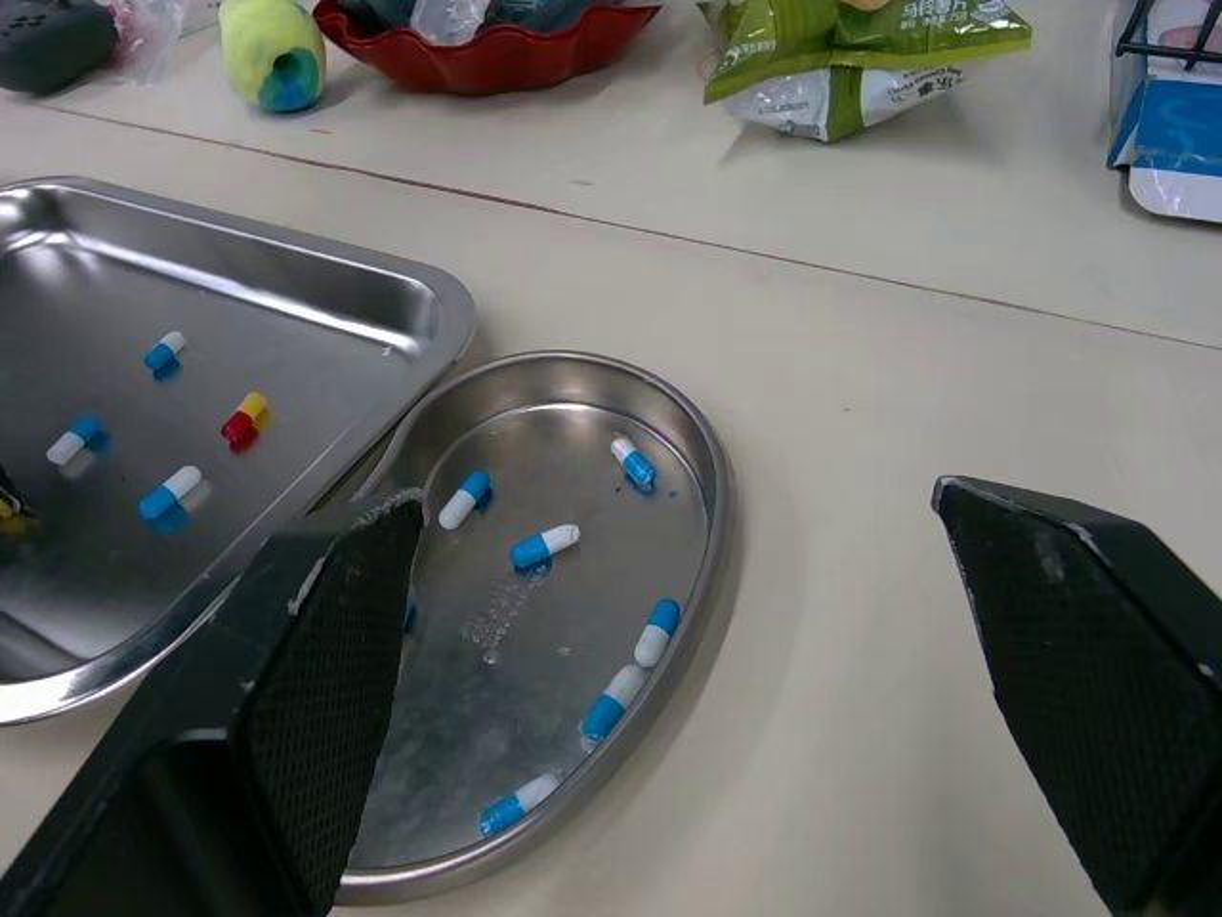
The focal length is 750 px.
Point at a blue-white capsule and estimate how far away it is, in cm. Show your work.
Location: (506, 810)
Opposite edges: (479, 829), (557, 778)
Span in pixels = sqrt((557 - 479)**2 + (829 - 778)**2) = 93 px
True span ~ 2.1 cm
Distance from the camera = focal length * true span / span in pixels = 750 * 2.1 / 93 = 16.9 cm
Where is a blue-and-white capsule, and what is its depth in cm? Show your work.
Location: (478, 486)
Opposite edges: (442, 526), (487, 472)
Span in pixels = sqrt((487 - 442)**2 + (526 - 472)**2) = 70 px
True span ~ 2.3 cm
Distance from the camera = focal length * true span / span in pixels = 750 * 2.3 / 70 = 24.6 cm
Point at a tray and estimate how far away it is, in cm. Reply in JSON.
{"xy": [510, 658], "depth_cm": 20.4}
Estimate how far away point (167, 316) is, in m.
0.331
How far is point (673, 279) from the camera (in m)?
0.318
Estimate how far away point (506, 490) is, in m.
0.245
